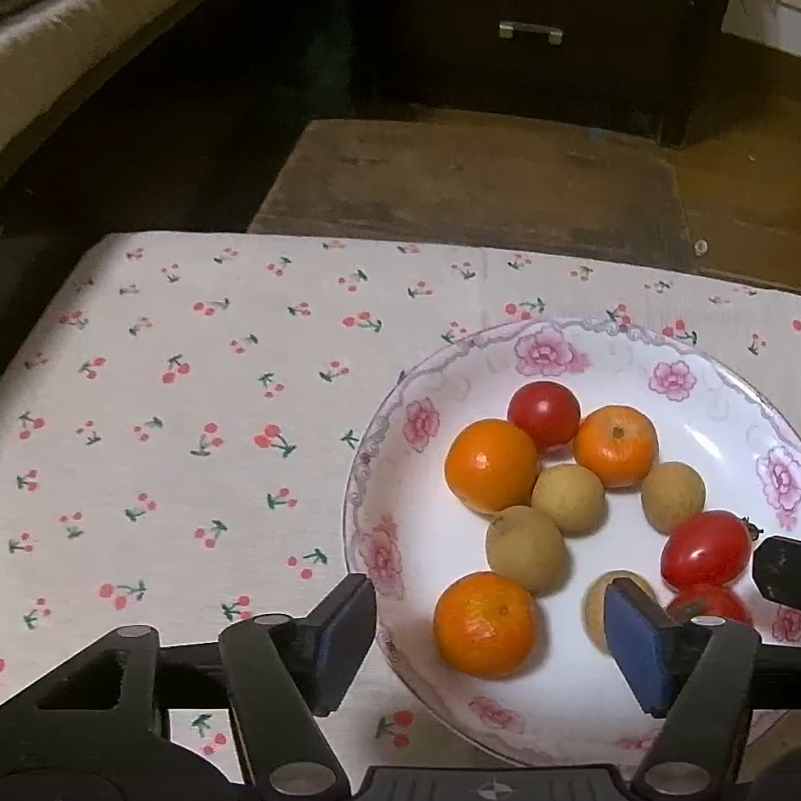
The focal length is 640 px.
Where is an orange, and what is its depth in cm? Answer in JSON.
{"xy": [484, 612], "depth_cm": 19.3}
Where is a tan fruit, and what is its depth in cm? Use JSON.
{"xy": [673, 489], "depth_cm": 23.6}
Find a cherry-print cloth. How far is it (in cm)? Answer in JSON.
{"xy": [157, 458], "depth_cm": 24.6}
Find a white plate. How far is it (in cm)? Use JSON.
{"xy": [569, 708], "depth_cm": 20.4}
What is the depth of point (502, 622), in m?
0.193
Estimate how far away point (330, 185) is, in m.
0.383
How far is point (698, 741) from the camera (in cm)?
6.8
